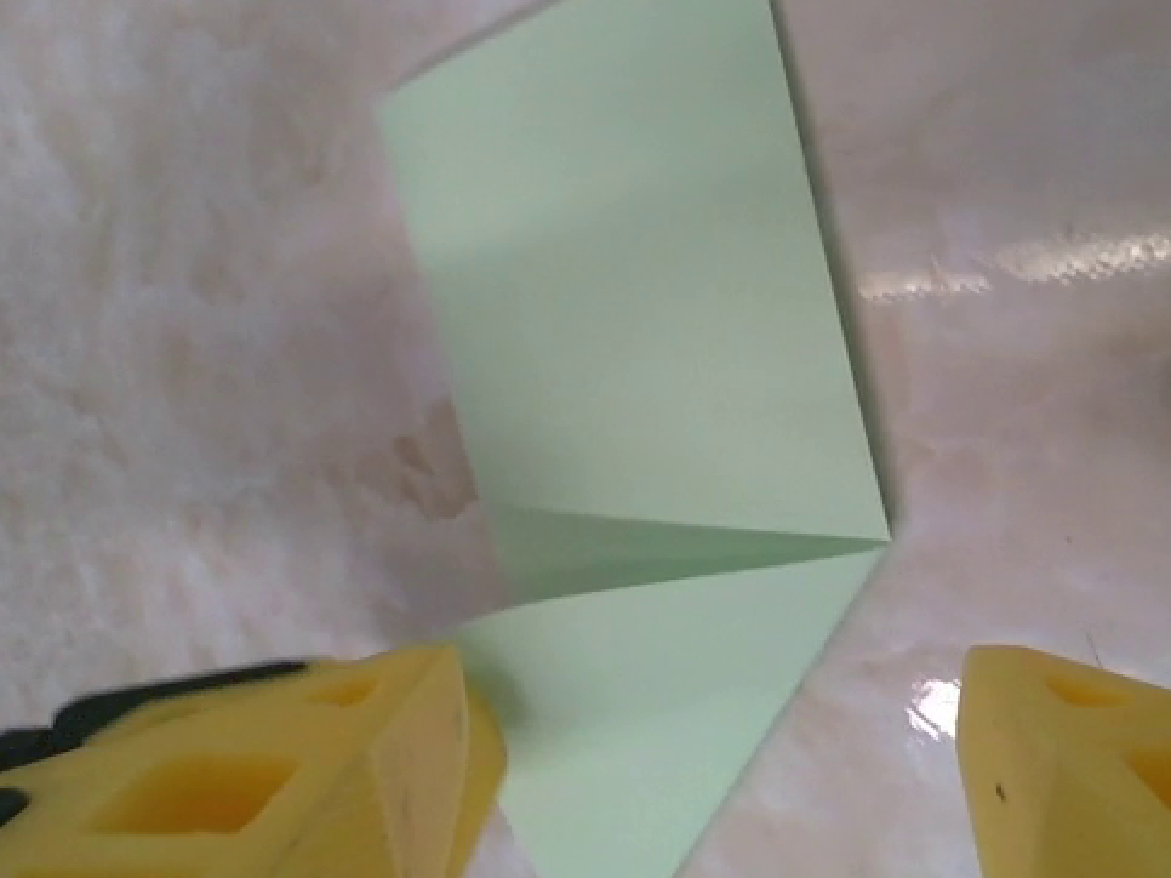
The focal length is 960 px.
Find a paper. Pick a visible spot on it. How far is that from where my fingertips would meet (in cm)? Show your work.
Where the fingertips would meet: pixel (715, 691), depth ~ 9.3 cm
Paper: pixel (602, 180), depth ~ 16.8 cm
Ahead = object depth - fingertip depth = 16.8 - 9.3 = 7.5 cm
Right of the fingertips ~ -1.9 cm
Down from the fingertips ~ -6.2 cm
Total distance = sqrt(ahead**2 + right**2 + down**2) = sqrt(7.5**2 + (-1.9)**2 + (-6.2)**2) = 9.9 cm
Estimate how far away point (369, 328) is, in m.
0.221
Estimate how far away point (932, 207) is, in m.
0.131
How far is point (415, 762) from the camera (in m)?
0.080
